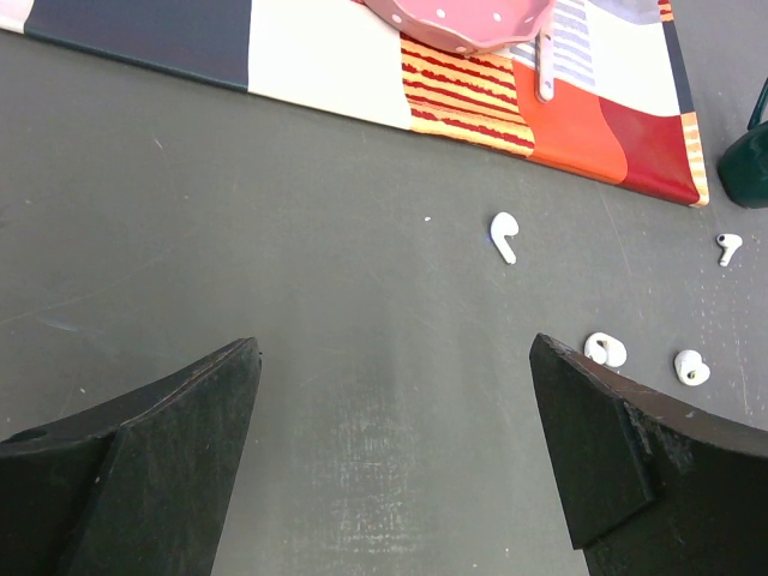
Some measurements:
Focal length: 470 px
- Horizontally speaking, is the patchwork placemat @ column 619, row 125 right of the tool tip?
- yes
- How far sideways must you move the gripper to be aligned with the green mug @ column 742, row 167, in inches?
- right by 12.5 in
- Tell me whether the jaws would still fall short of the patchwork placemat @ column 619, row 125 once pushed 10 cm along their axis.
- yes
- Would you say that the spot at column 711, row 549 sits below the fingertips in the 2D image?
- yes
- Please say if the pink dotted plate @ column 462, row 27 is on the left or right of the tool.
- right
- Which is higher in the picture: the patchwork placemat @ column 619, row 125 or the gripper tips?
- the patchwork placemat @ column 619, row 125
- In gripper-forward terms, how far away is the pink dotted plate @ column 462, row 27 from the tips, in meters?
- 0.256 m
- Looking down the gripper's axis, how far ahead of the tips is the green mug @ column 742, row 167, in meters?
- 0.280 m
